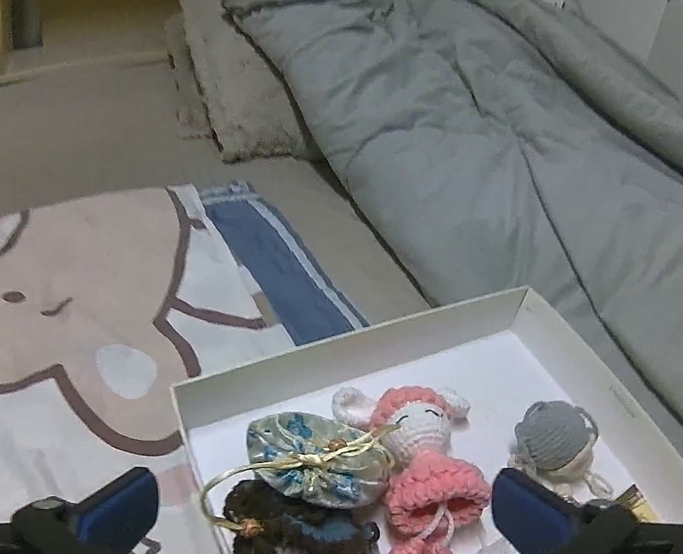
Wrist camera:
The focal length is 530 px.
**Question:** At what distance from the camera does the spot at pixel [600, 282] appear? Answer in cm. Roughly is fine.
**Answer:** Roughly 43 centimeters.

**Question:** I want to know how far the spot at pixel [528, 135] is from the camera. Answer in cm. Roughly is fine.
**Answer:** Roughly 58 centimeters.

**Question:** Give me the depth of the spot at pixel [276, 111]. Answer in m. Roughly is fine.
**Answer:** Roughly 0.73 meters.

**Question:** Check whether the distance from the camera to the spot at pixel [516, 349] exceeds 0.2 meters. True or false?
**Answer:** True.

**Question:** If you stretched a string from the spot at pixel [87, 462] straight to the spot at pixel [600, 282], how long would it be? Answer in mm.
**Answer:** Roughly 436 millimeters.

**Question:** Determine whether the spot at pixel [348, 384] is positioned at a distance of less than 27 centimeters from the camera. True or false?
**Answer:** False.

